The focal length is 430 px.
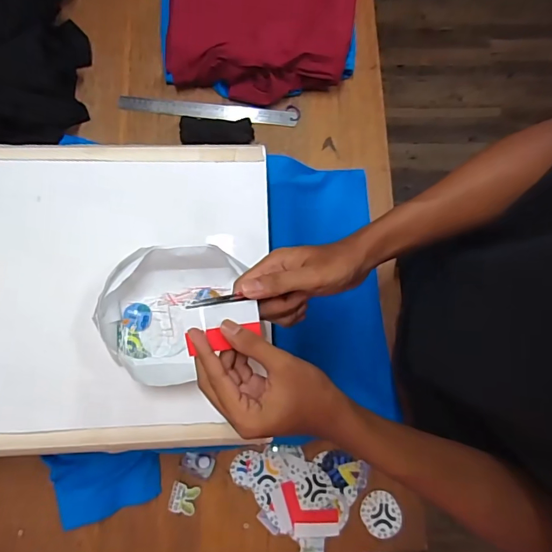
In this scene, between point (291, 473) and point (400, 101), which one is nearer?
point (291, 473)

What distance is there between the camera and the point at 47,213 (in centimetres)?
56.0

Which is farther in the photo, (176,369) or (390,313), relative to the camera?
(390,313)

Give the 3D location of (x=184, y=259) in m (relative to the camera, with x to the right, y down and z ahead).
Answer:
(-0.113, -0.021, 0.528)

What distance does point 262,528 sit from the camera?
2.146 ft

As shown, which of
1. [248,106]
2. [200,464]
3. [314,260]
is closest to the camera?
[314,260]

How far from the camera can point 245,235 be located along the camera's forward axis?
1.878 feet

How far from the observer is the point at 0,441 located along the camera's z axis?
513 millimetres

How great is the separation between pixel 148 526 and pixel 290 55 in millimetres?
792

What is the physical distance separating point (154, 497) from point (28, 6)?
820 millimetres

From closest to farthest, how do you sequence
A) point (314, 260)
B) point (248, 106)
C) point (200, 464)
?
point (314, 260), point (200, 464), point (248, 106)

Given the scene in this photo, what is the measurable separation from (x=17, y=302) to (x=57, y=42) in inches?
19.24

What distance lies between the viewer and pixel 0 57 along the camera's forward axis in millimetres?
672

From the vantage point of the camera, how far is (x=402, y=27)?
5.705 ft

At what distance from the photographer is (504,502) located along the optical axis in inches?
13.86

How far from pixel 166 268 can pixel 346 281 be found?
0.806ft

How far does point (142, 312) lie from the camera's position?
0.545 metres

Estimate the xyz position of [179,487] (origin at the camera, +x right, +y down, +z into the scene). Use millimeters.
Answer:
(-149, 325, 658)

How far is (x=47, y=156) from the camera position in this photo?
57.8 cm

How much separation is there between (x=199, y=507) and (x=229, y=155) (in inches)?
20.81

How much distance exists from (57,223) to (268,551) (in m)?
0.565

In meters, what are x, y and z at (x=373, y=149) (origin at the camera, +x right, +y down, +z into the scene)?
(0.179, -0.232, 0.784)

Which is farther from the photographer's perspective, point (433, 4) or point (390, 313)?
point (433, 4)
